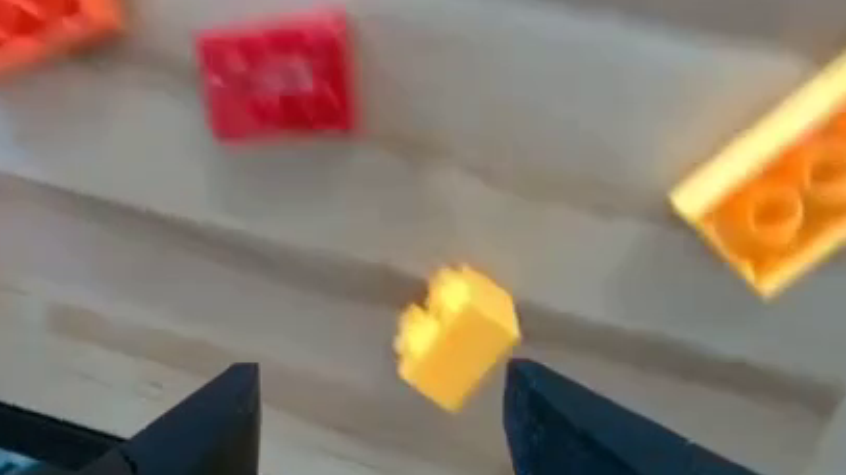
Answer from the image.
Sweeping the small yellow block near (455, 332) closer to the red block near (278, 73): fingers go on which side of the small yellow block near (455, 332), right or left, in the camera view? right
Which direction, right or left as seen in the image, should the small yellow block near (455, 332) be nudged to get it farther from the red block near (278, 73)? right
